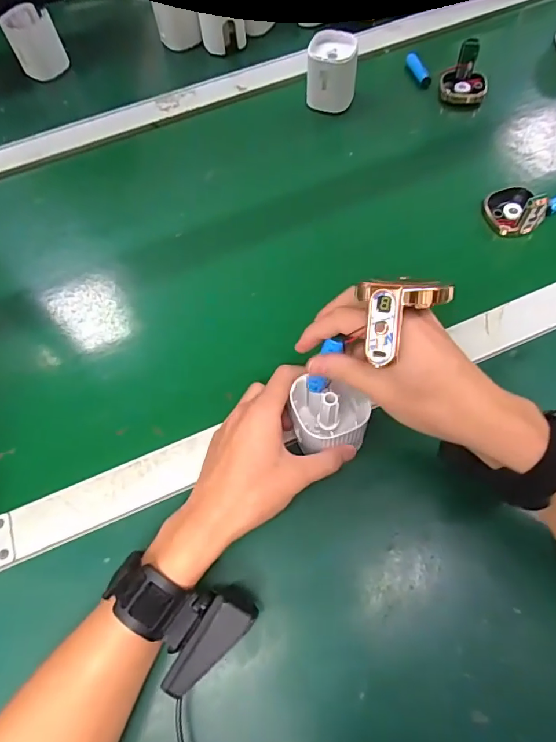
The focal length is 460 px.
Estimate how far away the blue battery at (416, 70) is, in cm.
59.5
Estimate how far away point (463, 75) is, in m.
0.540
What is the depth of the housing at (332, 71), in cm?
56.0
